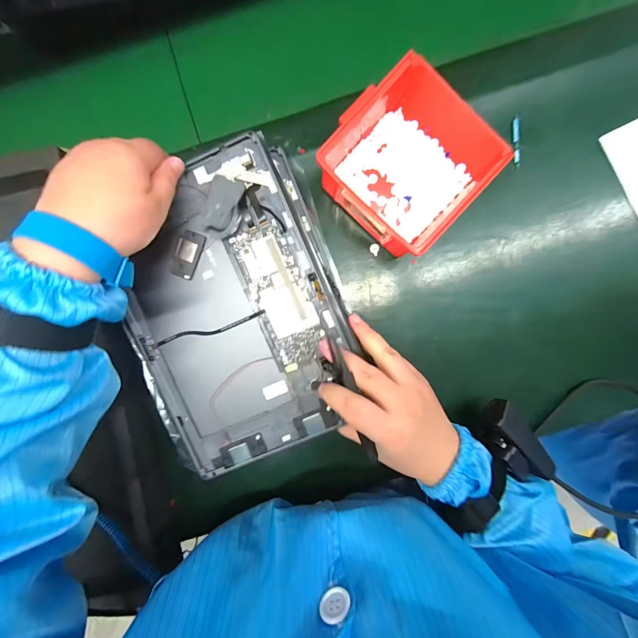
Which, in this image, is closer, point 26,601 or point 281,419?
point 26,601

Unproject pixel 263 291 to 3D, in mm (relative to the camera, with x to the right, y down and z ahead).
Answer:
(-48, -24, 269)

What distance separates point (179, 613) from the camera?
0.20 meters

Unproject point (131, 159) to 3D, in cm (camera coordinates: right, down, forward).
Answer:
(-12.7, -10.8, 21.2)

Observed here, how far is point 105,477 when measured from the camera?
29.9 cm

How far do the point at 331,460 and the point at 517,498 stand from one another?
0.17m

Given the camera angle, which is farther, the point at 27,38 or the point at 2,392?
the point at 27,38

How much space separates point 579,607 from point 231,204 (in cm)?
36.0

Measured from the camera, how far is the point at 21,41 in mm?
331

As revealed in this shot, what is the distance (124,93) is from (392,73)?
29.9 centimetres

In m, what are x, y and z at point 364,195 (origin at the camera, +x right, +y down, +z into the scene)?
(0.046, -0.123, 0.312)

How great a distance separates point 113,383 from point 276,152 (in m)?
0.24

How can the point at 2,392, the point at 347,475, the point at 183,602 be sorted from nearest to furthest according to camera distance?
the point at 2,392, the point at 183,602, the point at 347,475

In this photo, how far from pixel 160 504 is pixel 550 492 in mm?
369

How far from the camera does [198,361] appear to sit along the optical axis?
0.28 metres

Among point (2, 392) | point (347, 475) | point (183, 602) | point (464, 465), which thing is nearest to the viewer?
point (2, 392)

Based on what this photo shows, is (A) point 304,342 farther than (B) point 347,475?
No

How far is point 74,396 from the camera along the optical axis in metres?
0.21

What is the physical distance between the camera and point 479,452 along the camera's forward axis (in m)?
0.26

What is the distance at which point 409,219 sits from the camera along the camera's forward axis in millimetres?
315

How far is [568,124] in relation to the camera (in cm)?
31.2

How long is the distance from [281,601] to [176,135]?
438 millimetres

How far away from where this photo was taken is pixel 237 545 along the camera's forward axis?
24.7cm
